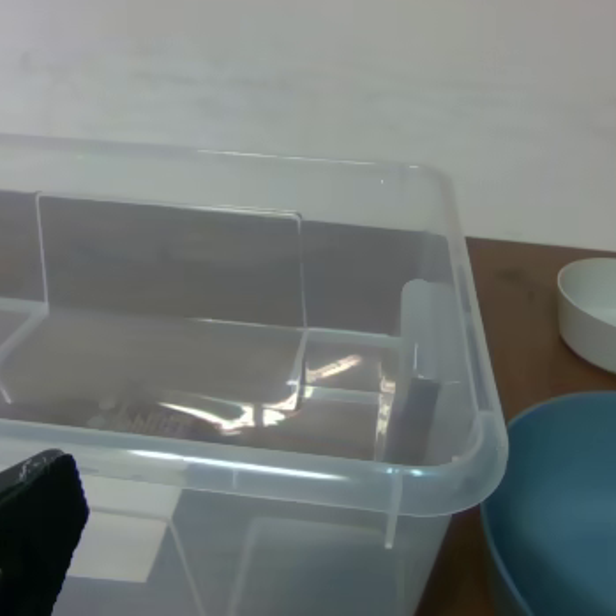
In the direction the gripper is pointing, how far off is the container located at (186,315)? 333mm
how far forward along the tool axis is the blue bowl located at (586,436) relative to the finger tips 174mm
Gripper needs to go left or right to reach the container located at (186,315)? left
For alignment with the blue bowl located at (586,436), is a left correction of the hand required? Yes or no? no
